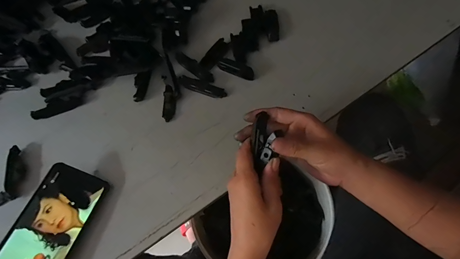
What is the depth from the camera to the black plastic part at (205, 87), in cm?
43.8
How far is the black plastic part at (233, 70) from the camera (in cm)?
43.8
